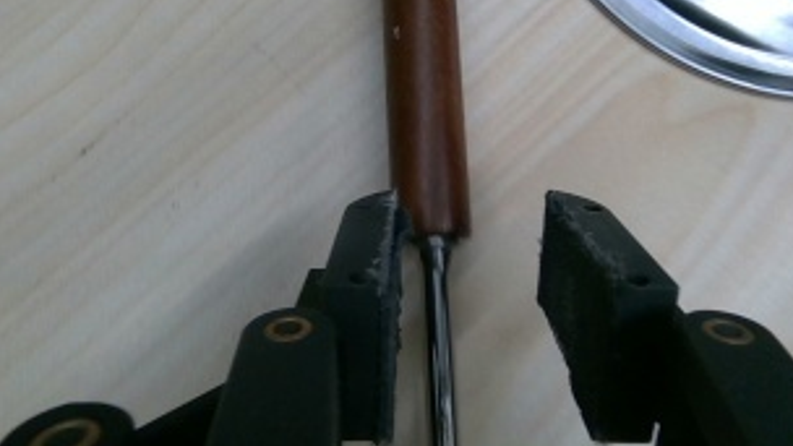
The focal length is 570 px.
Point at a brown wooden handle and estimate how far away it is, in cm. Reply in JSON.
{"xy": [421, 1], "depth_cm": 13.4}
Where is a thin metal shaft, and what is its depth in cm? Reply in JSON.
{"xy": [436, 249], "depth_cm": 11.4}
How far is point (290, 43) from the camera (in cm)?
14.3
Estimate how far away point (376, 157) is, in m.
0.138
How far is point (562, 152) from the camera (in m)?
0.140
